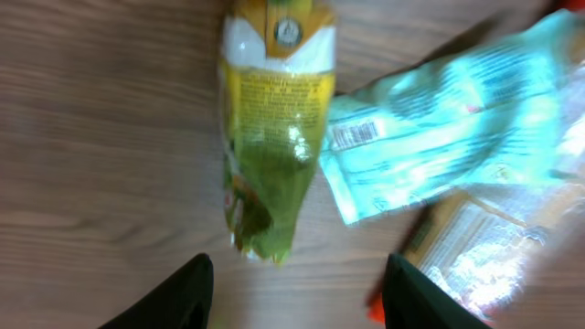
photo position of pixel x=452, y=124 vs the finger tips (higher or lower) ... higher
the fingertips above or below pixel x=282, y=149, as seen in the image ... below
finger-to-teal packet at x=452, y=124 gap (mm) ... 111
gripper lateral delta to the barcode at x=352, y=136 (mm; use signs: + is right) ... 33
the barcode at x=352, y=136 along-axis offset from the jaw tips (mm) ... 83
